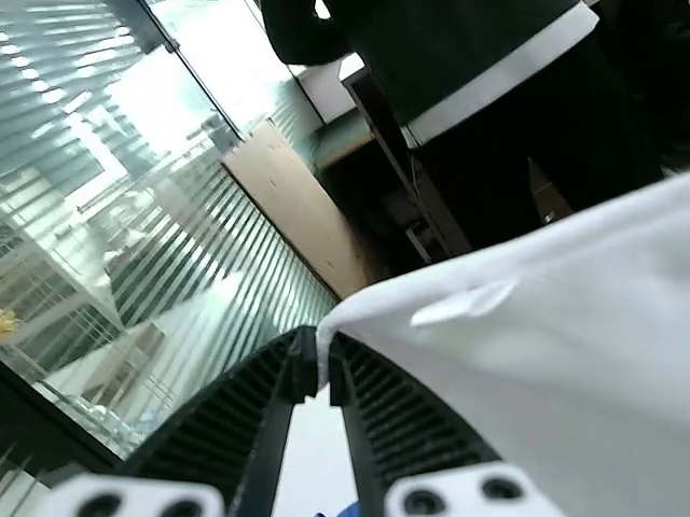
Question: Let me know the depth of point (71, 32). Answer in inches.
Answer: 51.9in

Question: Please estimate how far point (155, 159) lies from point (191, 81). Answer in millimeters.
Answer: 544mm

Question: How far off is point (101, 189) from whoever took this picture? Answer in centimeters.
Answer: 113.8cm

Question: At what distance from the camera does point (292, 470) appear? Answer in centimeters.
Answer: 56.2cm

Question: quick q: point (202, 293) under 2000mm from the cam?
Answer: Yep

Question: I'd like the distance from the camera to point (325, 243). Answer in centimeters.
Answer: 191.3cm

